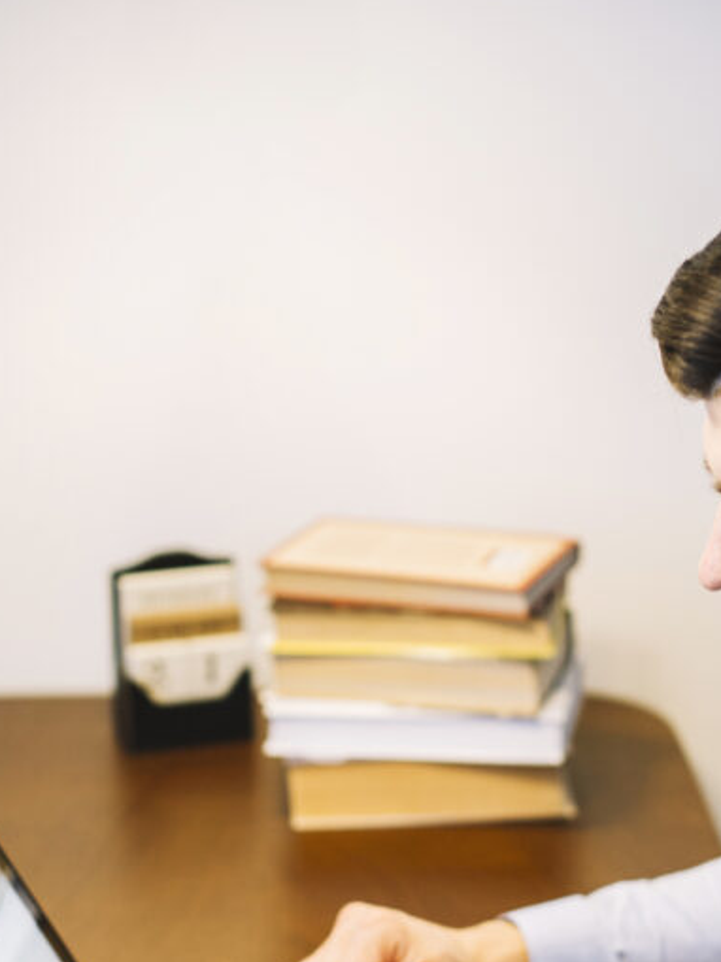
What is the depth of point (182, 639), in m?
1.82
